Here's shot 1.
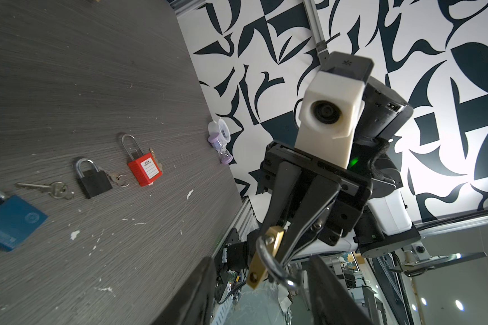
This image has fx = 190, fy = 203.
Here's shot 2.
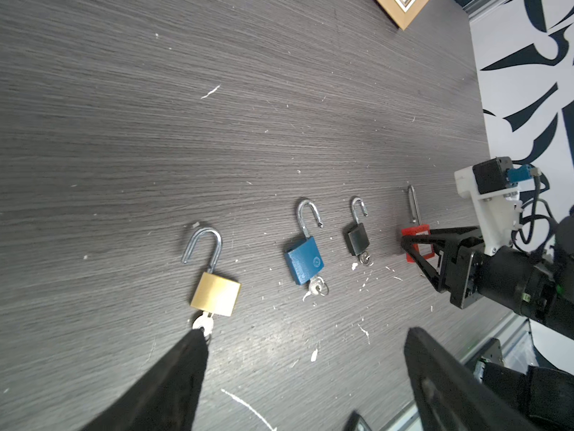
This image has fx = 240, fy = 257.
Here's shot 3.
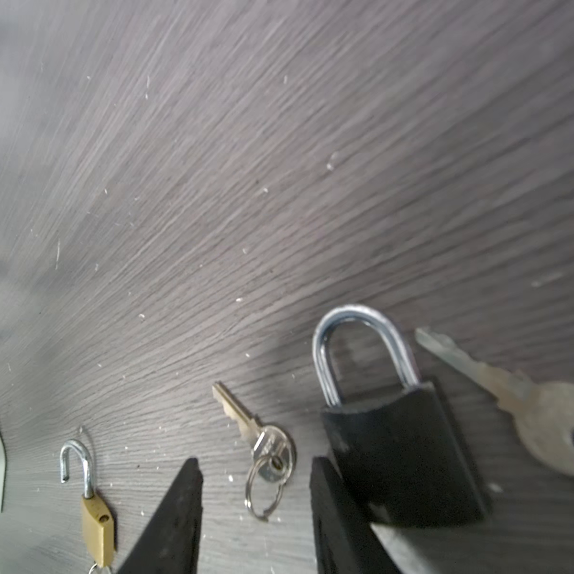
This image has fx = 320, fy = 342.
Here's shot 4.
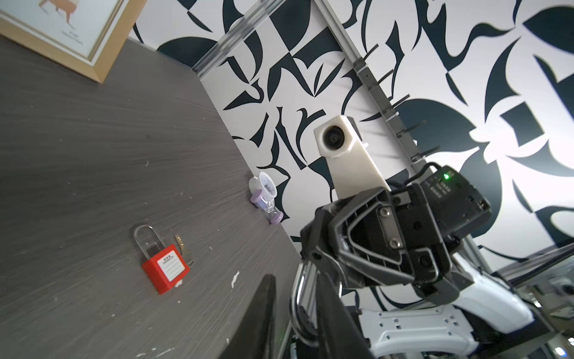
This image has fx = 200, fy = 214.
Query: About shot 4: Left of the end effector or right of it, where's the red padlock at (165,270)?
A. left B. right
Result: A.
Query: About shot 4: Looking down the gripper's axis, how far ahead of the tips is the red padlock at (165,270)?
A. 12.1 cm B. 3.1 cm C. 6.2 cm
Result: A.
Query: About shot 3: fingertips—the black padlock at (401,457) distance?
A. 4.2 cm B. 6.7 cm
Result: A.
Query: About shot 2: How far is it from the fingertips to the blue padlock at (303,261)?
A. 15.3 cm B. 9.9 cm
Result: A.
